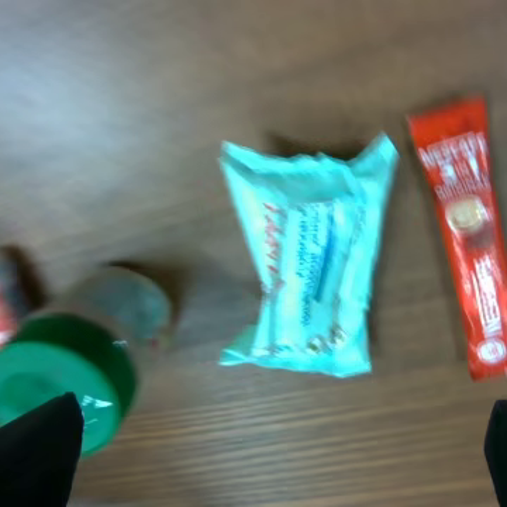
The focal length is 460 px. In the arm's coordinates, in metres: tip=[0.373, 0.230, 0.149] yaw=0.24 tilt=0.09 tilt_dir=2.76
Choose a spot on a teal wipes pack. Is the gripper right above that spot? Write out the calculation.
Teal wipes pack: pixel (310, 199)
Where the gripper would land: (304, 233)
Error right in the image ≈ 0.002 m
Error up in the image ≈ 0.015 m
Image right, in the arm's axes = (cos(yaw), sin(yaw)) = (cos(0.24), sin(0.24)) = (0.971, 0.238)
Image up, in the arm's axes = (-sin(yaw), cos(yaw)) = (-0.238, 0.971)
Move = error right × image right + error up × image up = 0.002 × (0.971, 0.238) + 0.015 × (-0.238, 0.971) = (-0.002, 0.015) m
Target = tip + move = (0.373, 0.230) + (-0.002, 0.015) = (0.371, 0.245) m
Length of the move = √((-0.002)² + 0.015²) = 0.015 m
Lined up (within 0.02 m)? 0.015 < 0.02, so yes
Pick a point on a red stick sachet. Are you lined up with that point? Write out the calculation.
Red stick sachet: pixel (448, 128)
Where the gripper would land: (304, 233)
Error right in the image ≈ 0.065 m
Error up in the image ≈ 0.044 m
Image right, in the arm's axes = (cos(yaw), sin(yaw)) = (cos(0.24), sin(0.24)) = (0.971, 0.238)
Image up, in the arm's axes = (-sin(yaw), cos(yaw)) = (-0.238, 0.971)
Move = error right × image right + error up × image up = 0.065 × (0.971, 0.238) + 0.044 × (-0.238, 0.971) = (0.053, 0.058) m
Target = tip + move = (0.373, 0.230) + (0.053, 0.058) = (0.426, 0.288) m
Length of the move = √(0.053² + 0.058²) = 0.079 m
Lined up (within 0.02 m)? 0.079 ≥ 0.02, so no
